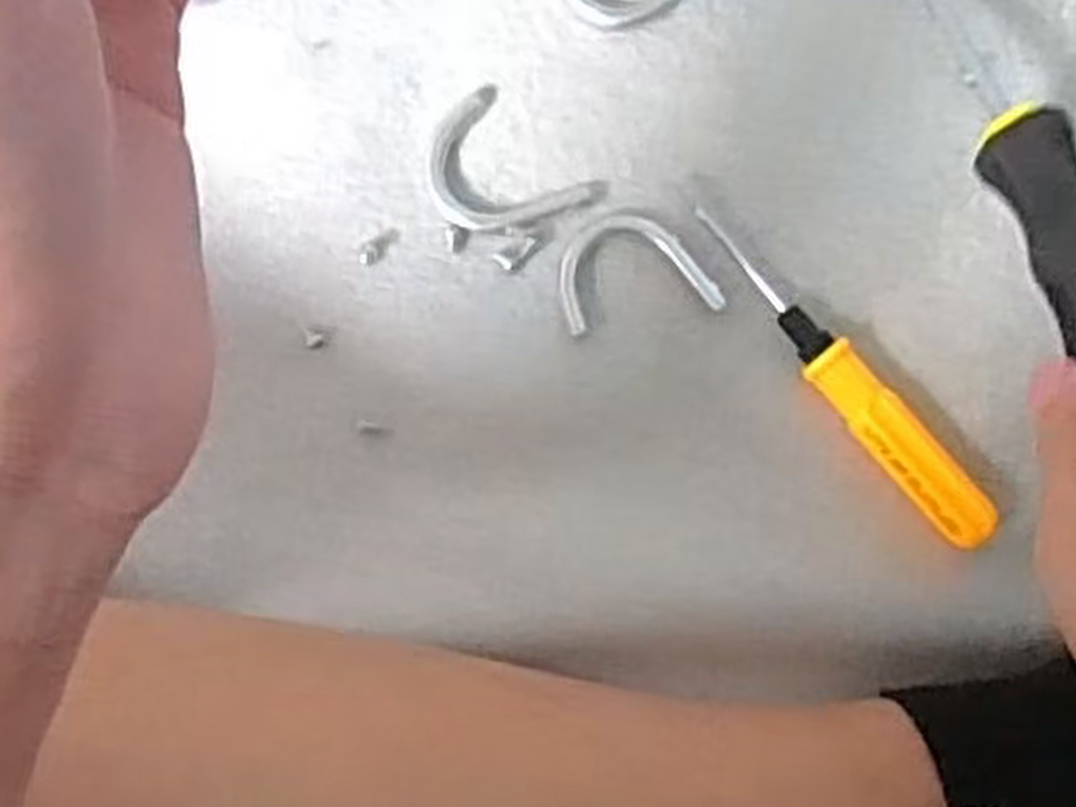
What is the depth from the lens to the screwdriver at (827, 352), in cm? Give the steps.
Edges: (695, 209), (988, 545)
True size parallel to the image plane ≈ 12.2 cm
Size in pixels = √((988 - 695)² + (545 - 209)²) = 446 px
Focal length ≈ 1240 px
Depth = focal length · true size / size in pixels = 1240 · 12.2 / 446 = 33.9 cm
